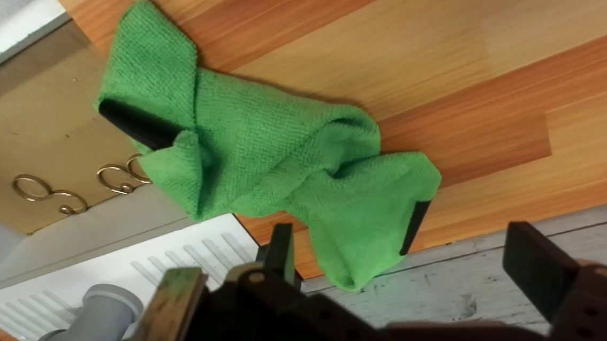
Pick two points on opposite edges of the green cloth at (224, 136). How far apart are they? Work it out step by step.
Actual span ~ 20.0 cm
Opposite edges: (104, 75), (415, 234)
Span in the image = sqrt((415 - 104)**2 + (234 - 75)**2) = 349 px
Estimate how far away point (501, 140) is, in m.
0.226
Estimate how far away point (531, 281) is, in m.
0.141
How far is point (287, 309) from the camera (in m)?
0.092
